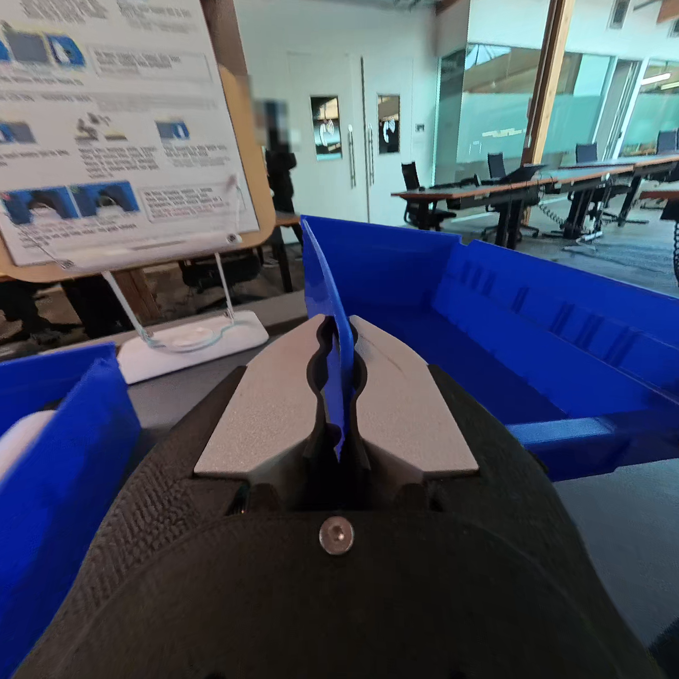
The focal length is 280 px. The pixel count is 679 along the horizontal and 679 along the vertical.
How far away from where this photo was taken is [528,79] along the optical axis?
443.6 centimetres

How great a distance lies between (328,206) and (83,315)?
3882mm

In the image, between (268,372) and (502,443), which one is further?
(268,372)

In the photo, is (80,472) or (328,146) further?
(328,146)

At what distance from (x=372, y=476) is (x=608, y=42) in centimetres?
787.4

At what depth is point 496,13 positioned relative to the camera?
4000 millimetres

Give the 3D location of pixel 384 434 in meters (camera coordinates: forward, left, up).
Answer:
(0.072, -0.011, -0.024)

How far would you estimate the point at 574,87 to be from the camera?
4.648 meters

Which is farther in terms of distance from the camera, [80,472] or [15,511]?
[80,472]

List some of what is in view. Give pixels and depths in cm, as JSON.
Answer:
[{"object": "blue bin", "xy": [514, 330], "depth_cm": 27.3}, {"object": "grey table", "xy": [606, 533], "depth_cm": 18.8}, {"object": "stand", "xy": [195, 345], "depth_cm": 45.4}]

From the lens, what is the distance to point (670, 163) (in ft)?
10.681

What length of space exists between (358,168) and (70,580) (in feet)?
17.632

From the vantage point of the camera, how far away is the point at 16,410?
0.886ft

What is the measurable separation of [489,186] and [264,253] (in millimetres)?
3170

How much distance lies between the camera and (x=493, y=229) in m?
3.837

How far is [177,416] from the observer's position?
1.068 ft

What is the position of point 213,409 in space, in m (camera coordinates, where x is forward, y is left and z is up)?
(0.079, 0.035, -0.019)

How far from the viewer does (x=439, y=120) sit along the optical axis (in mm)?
4846
